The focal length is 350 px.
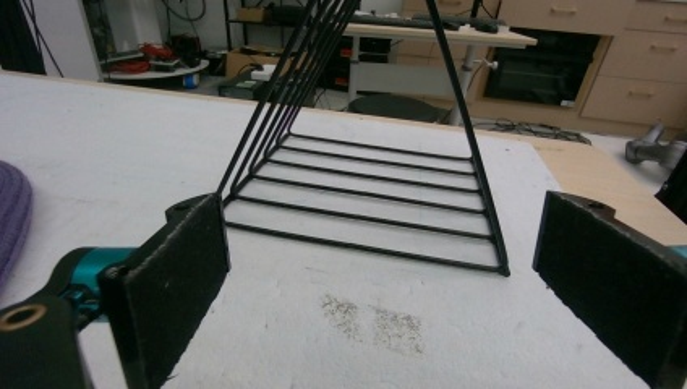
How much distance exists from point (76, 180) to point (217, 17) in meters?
3.261

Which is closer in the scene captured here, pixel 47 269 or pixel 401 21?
pixel 47 269

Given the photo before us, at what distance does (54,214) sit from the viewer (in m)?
0.229

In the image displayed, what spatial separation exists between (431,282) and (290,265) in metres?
0.081

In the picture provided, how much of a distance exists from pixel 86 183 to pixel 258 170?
0.127m

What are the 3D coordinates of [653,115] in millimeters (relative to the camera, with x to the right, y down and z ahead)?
(2035, -511, 2294)

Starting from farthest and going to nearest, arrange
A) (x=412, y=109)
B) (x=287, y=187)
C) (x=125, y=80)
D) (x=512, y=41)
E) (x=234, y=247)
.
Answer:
(x=125, y=80), (x=512, y=41), (x=412, y=109), (x=287, y=187), (x=234, y=247)

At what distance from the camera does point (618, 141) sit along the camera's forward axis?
7.350 feet

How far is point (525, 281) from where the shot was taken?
0.204 meters

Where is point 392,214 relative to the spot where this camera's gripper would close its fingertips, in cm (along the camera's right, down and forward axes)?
(2.7, 0.9, 14.4)

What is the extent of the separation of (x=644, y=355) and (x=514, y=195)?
0.793 ft

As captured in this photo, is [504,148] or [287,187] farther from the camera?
[504,148]

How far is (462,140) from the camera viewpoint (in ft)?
1.271

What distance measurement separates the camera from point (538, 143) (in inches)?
17.58

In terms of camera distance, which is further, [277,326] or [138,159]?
[138,159]

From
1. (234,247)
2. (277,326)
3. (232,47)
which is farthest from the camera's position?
(232,47)

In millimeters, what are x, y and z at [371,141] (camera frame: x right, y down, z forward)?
(29, -54, 369)

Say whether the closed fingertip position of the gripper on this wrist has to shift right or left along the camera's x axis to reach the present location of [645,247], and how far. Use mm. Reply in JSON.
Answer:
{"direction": "right", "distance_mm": 48}

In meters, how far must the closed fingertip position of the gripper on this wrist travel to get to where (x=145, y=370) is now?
0.072

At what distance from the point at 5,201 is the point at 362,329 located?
0.219 meters

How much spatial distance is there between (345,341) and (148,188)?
0.633ft

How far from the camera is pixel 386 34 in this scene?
4.373ft

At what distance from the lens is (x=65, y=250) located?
0.201 m

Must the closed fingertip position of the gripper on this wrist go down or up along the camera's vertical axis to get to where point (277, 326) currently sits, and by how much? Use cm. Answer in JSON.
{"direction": "down", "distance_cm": 5.7}

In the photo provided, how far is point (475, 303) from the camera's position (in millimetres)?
187

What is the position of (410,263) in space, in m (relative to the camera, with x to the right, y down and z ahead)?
(0.040, 0.042, 0.212)

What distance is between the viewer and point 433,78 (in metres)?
1.877
